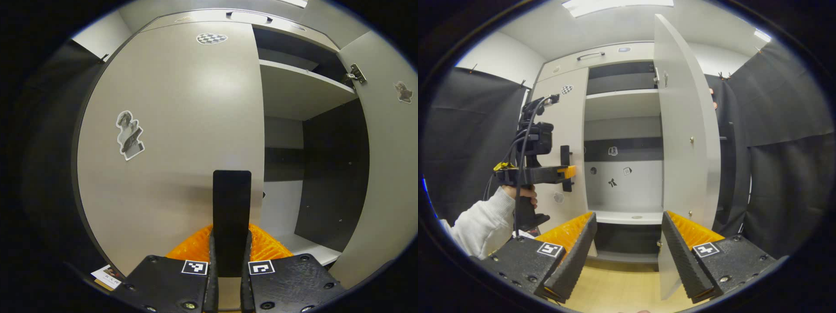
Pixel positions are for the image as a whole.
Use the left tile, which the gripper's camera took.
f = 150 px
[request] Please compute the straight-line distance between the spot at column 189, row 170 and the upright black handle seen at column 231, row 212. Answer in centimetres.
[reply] 6.2
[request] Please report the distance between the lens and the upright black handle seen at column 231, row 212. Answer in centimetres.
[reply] 10.1
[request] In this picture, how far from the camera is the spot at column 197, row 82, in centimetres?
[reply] 14.4
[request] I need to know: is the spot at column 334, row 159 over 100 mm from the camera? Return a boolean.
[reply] true
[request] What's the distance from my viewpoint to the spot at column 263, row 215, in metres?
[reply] 0.432
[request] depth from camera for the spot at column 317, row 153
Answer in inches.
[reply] 13.5
